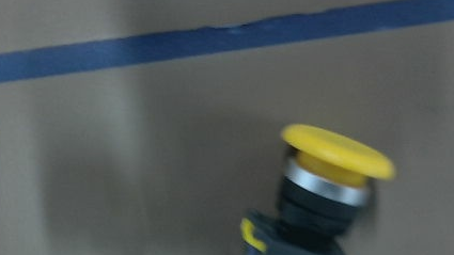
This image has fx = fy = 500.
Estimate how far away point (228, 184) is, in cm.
19.2
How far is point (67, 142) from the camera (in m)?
0.184
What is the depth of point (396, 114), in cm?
19.1
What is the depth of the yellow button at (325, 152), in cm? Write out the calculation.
True size: about 3.9 cm
Edge pixels: (282, 136), (390, 178)
Size in pixels = sqrt((390 - 282)^2 + (178 - 136)^2) = 116 px
Distance from the camera = focal length * true size / size in pixels = 500 * 3.9 / 116 = 16.8 cm
